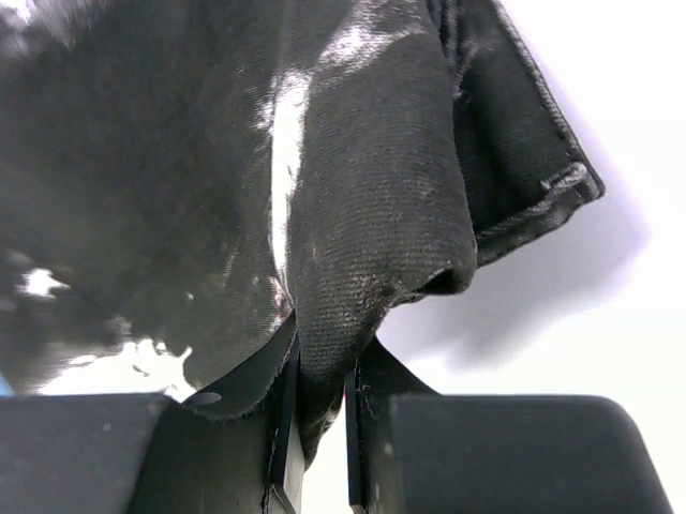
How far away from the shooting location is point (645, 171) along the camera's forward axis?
0.139 m

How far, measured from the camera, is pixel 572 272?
158mm

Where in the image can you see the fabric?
(343, 181)

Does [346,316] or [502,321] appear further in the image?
[502,321]

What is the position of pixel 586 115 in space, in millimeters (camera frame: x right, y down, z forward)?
(88, -53, 152)

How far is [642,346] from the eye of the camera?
5.54 inches

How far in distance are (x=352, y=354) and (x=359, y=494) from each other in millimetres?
33

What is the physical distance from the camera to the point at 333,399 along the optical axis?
0.098 m

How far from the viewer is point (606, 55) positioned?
14.7 cm

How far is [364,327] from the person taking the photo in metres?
0.093

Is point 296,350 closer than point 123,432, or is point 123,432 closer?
point 123,432

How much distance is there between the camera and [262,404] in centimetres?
6.8

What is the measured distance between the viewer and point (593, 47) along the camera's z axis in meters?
0.150

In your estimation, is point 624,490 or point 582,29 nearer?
point 624,490

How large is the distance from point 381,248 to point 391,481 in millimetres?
56

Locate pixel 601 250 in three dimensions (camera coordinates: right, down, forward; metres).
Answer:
(0.092, -0.004, 0.150)

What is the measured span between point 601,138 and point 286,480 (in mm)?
150

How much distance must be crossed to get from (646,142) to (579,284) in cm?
5.3
